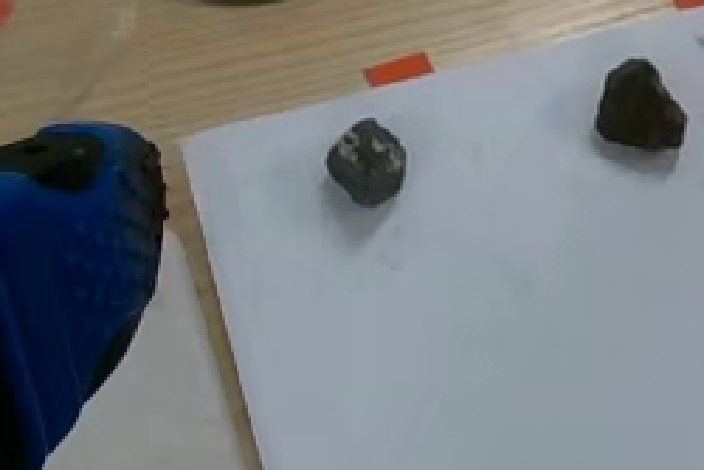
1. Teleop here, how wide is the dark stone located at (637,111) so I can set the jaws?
Just about 2 cm.
